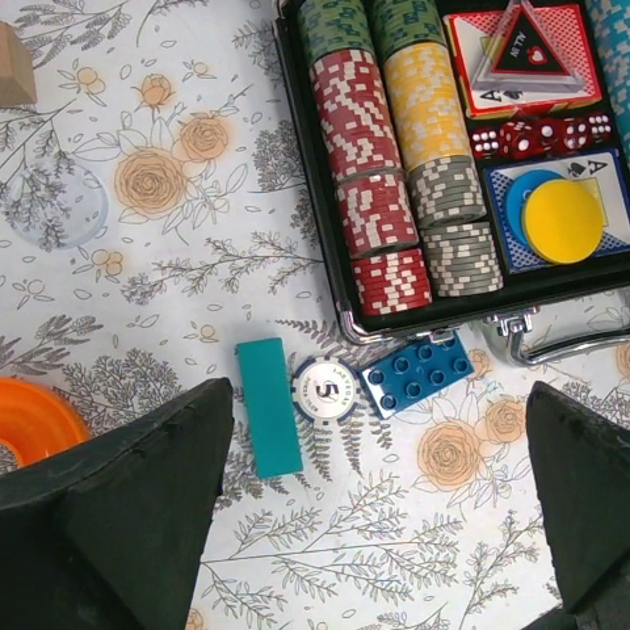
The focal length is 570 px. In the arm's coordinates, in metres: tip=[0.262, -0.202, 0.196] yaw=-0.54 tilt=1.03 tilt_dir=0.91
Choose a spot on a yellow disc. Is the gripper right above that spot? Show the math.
Yellow disc: pixel (563, 217)
Spot straight below the gripper: (315, 398)
Error right in the image ≈ 0.138 m
Error up in the image ≈ 0.106 m
Image right, in the arm's axes = (cos(yaw), sin(yaw)) = (cos(-0.54), sin(-0.54)) = (0.858, -0.514)
Image up, in the arm's axes = (-sin(yaw), cos(yaw)) = (0.514, 0.858)
Move = error right · image right + error up · image up = 0.138 · (0.858, -0.514) + 0.106 · (0.514, 0.858) = (0.173, 0.020) m
Target = tip + move = (0.262, -0.202) + (0.173, 0.020) = (0.435, -0.182) m
Distance to move = √(0.173² + 0.020²) = 0.174 m
Lined up (within 0.02 m)? 0.174 ≥ 0.02, so no
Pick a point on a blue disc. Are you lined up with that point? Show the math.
Blue disc: pixel (533, 177)
Spot straight below the gripper: (315, 398)
Error right in the image ≈ 0.122 m
Error up in the image ≈ 0.130 m
Image right, in the arm's axes = (cos(yaw), sin(yaw)) = (cos(-0.54), sin(-0.54)) = (0.858, -0.514)
Image up, in the arm's axes = (-sin(yaw), cos(yaw)) = (0.514, 0.858)
Move = error right · image right + error up · image up = 0.122 · (0.858, -0.514) + 0.130 · (0.514, 0.858) = (0.171, 0.049) m
Target = tip + move = (0.262, -0.202) + (0.171, 0.049) = (0.433, -0.153) m
Distance to move = √(0.171² + 0.049²) = 0.178 m
Lined up (within 0.02 m)? 0.178 ≥ 0.02, so no
